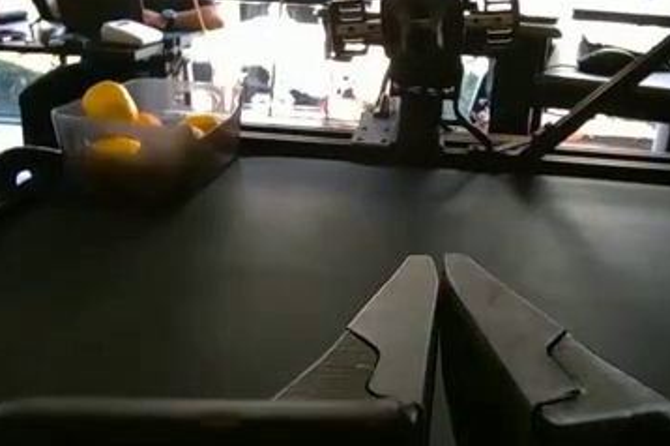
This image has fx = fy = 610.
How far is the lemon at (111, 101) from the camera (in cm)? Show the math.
Physical size ≈ 5.1 cm
Edges: (83, 101), (133, 101)
Apparent size = 133 - 83 = 50 px
Depth = focal length · physical size / apparent size = 610 · 5.1 / 50 = 62.2 cm
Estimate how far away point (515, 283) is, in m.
0.489
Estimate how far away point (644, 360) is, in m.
0.404
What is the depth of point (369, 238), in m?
0.551
